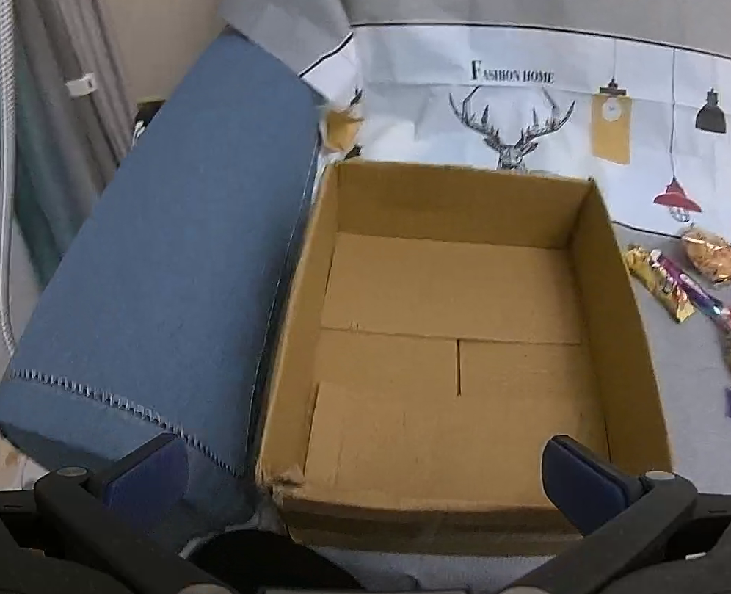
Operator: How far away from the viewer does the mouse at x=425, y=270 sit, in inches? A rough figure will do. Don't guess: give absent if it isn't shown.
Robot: absent
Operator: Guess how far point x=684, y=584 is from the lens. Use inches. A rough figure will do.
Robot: 2
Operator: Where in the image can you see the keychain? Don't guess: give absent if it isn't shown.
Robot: absent
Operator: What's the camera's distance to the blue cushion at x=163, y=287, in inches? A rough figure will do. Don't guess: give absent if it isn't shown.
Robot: 16
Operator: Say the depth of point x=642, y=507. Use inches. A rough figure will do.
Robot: 3
